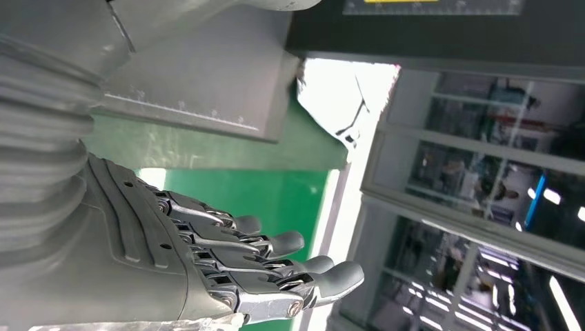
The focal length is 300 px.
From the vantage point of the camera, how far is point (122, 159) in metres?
0.35

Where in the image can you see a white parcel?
(341,96)

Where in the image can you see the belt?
(276, 200)
